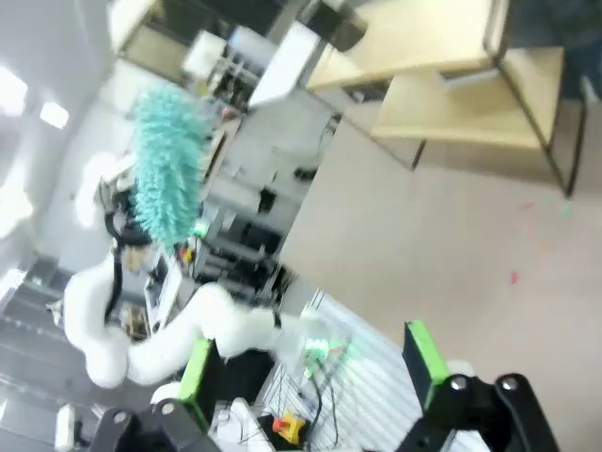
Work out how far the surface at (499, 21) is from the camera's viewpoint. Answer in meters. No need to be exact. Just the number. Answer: 0.27
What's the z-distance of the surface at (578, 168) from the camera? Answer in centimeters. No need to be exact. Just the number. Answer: 44
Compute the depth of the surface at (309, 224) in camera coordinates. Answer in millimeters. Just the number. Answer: 1237
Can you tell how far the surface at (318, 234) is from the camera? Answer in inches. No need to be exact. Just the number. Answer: 46
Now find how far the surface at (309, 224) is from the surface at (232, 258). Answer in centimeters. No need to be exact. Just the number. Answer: 123
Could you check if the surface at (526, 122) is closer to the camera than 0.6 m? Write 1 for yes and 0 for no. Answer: 1
